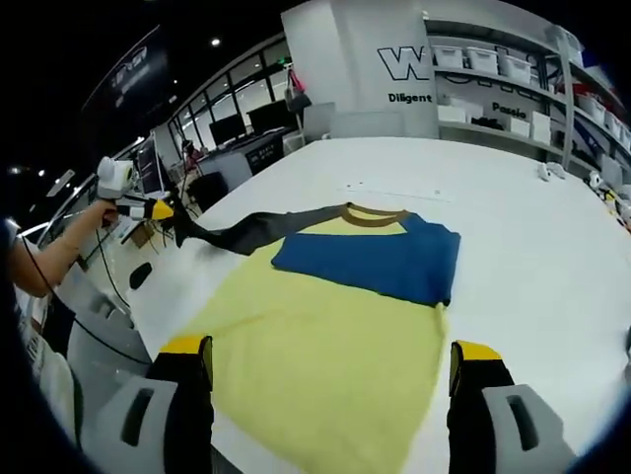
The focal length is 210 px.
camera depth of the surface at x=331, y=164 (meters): 0.705
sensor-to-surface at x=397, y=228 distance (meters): 0.354
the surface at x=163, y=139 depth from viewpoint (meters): 3.905
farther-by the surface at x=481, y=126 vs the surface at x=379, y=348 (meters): 1.027
